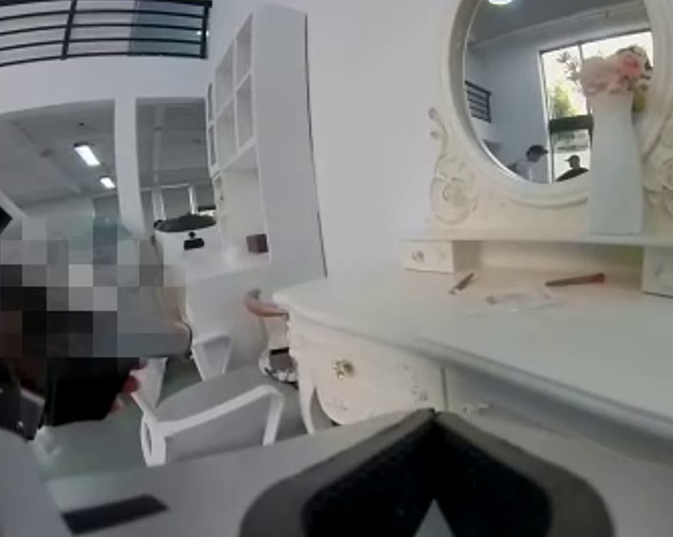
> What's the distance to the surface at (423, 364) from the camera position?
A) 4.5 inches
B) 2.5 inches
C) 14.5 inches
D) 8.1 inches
C) 14.5 inches
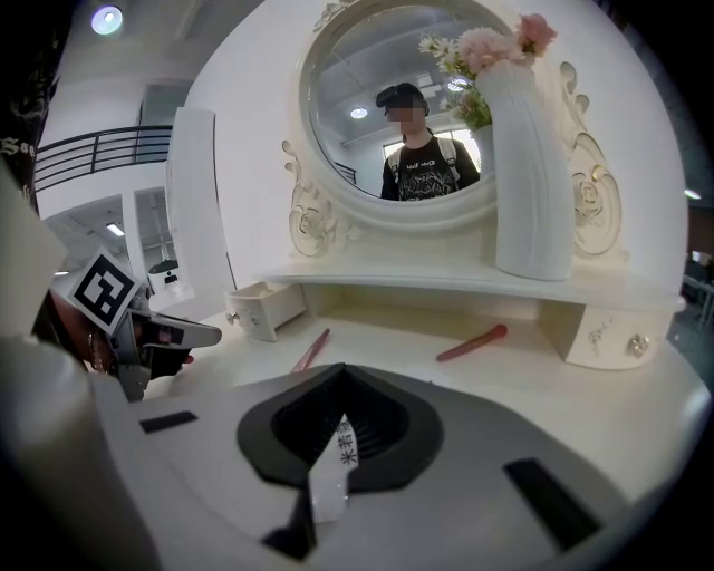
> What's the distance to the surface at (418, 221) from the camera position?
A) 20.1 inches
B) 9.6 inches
B) 9.6 inches
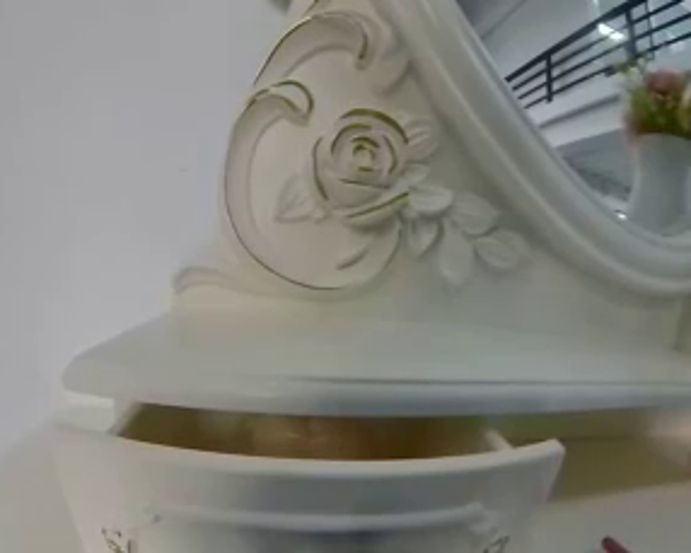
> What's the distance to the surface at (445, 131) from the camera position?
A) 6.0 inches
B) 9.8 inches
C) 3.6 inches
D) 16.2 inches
B) 9.8 inches
